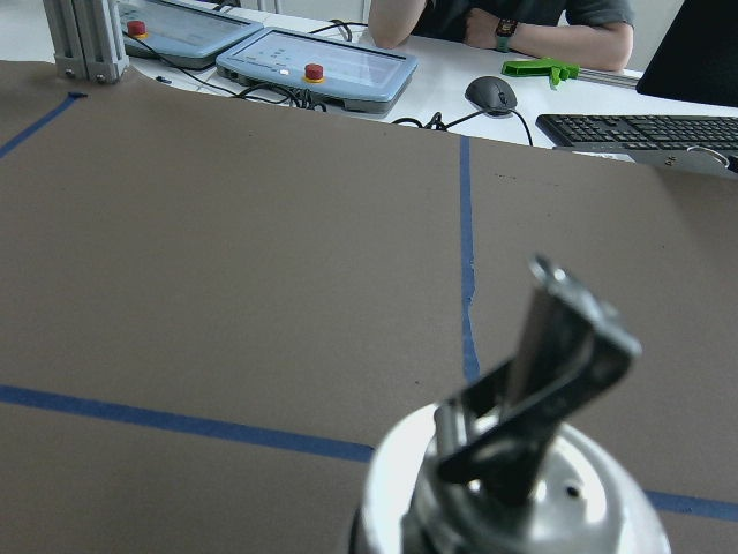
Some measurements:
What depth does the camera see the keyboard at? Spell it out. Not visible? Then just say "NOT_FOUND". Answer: eighty-seven centimetres
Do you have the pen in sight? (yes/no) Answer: no
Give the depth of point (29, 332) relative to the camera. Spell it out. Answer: thirty-one centimetres
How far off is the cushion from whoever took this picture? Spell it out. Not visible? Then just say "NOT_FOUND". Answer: NOT_FOUND
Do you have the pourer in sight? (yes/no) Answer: no
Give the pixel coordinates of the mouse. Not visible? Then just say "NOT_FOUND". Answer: (495, 95)
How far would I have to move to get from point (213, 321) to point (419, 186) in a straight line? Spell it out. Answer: twenty-four centimetres
